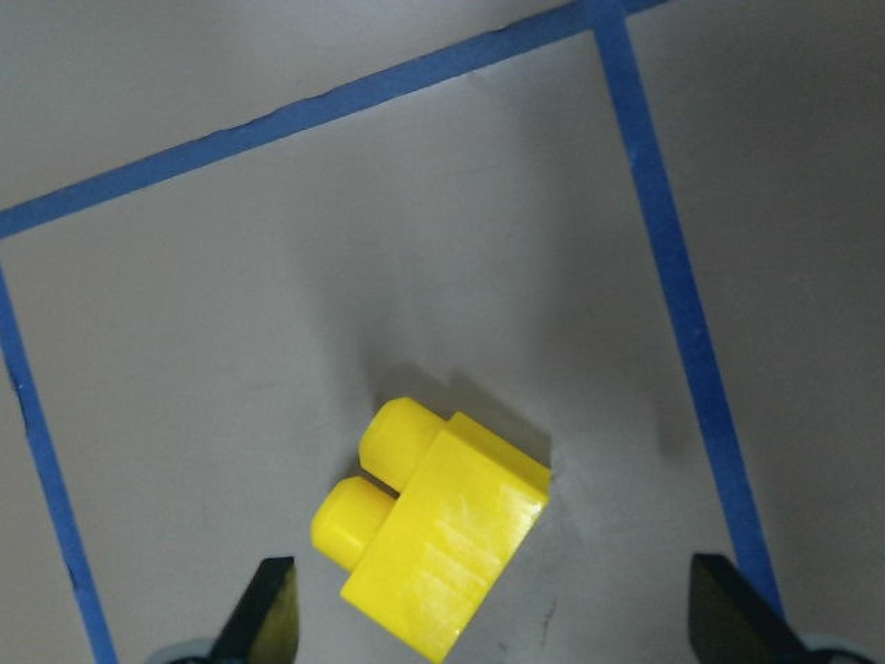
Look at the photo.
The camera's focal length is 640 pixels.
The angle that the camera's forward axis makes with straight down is 9°.
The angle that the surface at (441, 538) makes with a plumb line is 87°.
